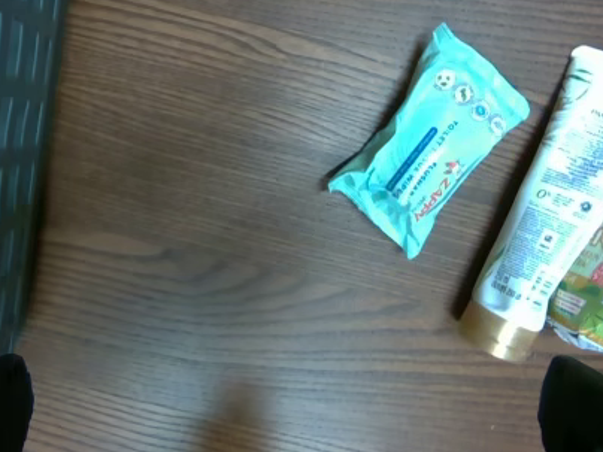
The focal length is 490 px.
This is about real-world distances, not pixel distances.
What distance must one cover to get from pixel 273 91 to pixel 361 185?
8.8cm

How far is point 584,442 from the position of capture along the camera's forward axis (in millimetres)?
79

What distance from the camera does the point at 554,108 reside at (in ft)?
1.090

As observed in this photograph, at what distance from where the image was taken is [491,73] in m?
0.311

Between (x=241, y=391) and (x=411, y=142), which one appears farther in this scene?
(x=241, y=391)

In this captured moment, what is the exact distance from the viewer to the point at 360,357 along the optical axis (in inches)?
14.49

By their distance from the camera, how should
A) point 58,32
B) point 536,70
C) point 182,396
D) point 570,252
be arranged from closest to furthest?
point 58,32, point 570,252, point 536,70, point 182,396

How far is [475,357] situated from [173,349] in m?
0.226

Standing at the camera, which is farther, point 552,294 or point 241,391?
point 241,391

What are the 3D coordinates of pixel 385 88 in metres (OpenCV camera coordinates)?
(0.057, -0.094, 0.333)

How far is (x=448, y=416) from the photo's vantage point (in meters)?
0.381

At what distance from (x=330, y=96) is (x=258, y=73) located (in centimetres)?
5.1

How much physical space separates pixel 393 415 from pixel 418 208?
0.169 meters

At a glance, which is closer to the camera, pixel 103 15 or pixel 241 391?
pixel 103 15

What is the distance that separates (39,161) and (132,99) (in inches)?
2.89

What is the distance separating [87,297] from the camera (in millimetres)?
349

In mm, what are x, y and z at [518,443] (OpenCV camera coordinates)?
(168, 169, 388)

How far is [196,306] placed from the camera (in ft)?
1.164

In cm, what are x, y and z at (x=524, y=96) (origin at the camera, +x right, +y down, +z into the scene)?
(15.4, -9.0, 33.9)

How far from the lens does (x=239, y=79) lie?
0.327m

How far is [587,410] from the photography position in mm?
78

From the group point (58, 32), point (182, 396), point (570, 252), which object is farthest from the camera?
point (182, 396)

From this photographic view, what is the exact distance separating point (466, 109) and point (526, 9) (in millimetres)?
89
